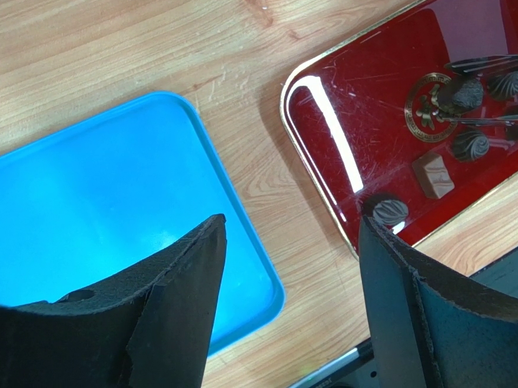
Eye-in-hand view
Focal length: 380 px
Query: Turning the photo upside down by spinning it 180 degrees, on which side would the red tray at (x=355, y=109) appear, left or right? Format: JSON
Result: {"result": "left"}
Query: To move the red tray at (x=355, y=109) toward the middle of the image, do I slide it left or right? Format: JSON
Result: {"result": "left"}
